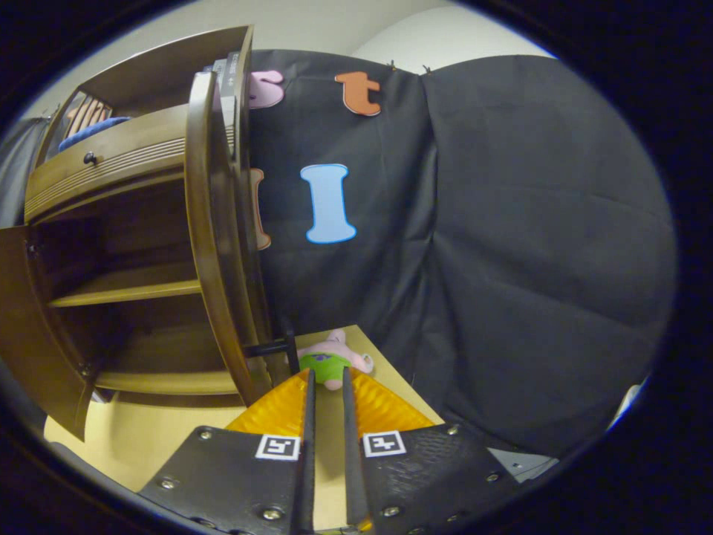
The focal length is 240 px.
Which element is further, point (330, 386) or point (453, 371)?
point (453, 371)

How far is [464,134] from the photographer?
70.9 cm

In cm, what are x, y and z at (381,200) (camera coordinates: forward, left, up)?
(84.6, -9.6, 27.6)

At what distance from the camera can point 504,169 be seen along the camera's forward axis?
2.010 feet

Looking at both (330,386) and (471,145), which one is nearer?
(330,386)

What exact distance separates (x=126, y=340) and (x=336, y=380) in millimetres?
742

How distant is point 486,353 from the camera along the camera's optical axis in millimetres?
772

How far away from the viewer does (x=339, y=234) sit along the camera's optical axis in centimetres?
80.4

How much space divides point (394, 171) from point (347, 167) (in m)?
0.19

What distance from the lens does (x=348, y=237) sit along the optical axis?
32.35 inches

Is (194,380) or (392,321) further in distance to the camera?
(392,321)

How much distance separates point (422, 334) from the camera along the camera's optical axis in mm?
1113

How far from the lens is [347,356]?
1.912 feet

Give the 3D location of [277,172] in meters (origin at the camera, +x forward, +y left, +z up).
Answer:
(0.687, 0.246, 0.355)

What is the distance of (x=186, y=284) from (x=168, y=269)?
18.5 centimetres

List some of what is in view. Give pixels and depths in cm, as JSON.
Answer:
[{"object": "small plush toy", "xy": [333, 361], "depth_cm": 55.8}]

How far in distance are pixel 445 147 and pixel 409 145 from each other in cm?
15.2

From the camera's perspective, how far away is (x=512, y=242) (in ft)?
2.14
